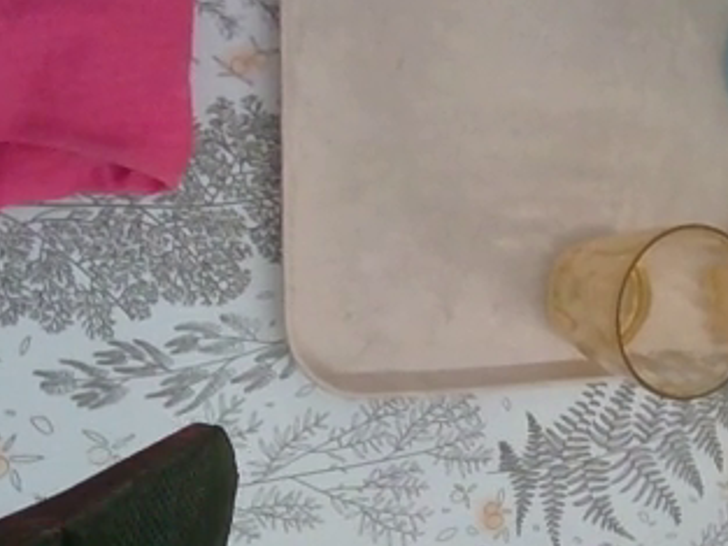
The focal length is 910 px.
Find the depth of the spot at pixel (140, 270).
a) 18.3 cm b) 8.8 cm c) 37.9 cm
c)
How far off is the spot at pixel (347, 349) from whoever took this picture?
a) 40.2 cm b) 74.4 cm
a)
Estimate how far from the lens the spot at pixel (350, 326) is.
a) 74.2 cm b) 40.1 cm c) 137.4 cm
b)
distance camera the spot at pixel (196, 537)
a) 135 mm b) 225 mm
a)
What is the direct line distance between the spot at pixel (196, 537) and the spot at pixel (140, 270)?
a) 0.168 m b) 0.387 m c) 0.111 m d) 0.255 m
d)
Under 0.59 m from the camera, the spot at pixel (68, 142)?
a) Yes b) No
a)
